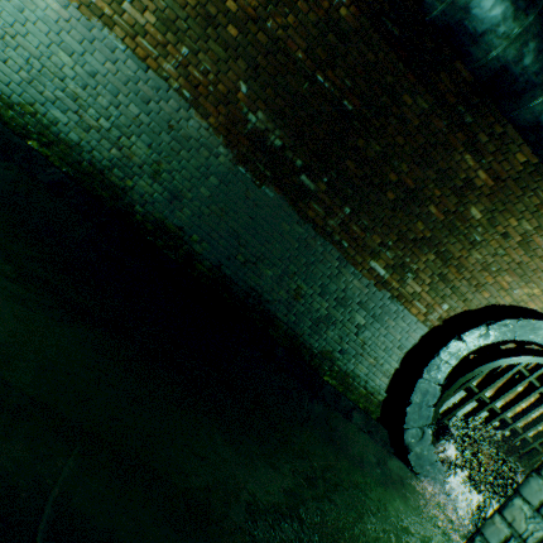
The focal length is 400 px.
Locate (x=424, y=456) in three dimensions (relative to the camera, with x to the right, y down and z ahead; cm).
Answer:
(250, 301, 630)

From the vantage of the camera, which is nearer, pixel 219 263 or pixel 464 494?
pixel 219 263

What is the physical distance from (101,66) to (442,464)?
7.52 meters

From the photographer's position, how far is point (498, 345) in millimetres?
6013

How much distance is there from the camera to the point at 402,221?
5.70 meters

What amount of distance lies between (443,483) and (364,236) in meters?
4.37

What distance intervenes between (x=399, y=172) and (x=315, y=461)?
389 centimetres

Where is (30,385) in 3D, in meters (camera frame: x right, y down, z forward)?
(-1.61, 0.78, 2.77)

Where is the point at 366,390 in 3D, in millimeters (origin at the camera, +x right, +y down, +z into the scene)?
(1533, 1916, 6285)

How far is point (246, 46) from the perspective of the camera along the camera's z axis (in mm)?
5040

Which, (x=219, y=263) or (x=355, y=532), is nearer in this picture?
(x=355, y=532)

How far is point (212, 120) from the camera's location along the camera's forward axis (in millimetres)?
5270

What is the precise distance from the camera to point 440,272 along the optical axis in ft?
19.5

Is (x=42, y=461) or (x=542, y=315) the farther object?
(x=542, y=315)

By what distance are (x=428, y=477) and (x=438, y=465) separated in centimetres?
27

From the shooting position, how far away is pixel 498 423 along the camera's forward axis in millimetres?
6688

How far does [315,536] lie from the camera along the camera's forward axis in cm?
365

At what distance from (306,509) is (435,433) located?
3.34m

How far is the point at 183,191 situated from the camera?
5.41 m

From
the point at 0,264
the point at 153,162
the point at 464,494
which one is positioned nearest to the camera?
the point at 0,264

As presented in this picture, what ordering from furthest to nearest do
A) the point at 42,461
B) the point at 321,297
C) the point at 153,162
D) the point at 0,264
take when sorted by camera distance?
the point at 321,297 > the point at 153,162 > the point at 0,264 > the point at 42,461

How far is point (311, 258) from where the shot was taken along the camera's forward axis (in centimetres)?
576

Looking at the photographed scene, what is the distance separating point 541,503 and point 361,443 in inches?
205
